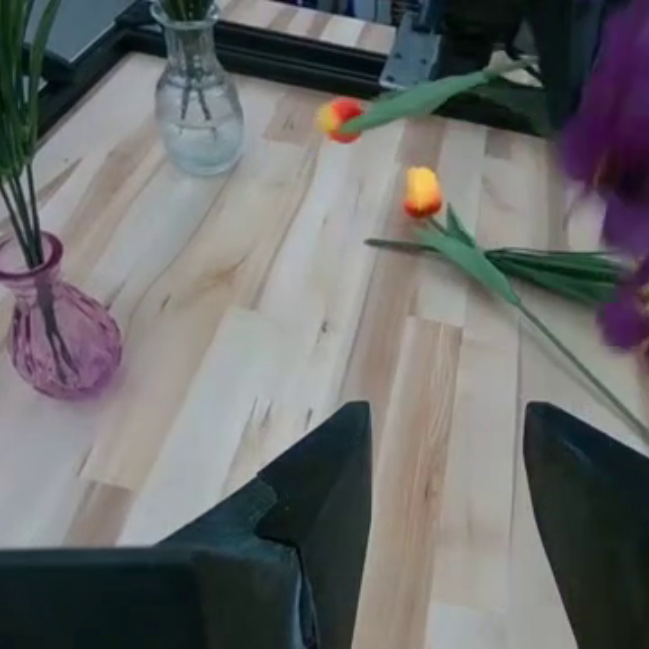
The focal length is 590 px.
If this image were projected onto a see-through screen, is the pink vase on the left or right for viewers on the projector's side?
left
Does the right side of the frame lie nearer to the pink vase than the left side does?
no
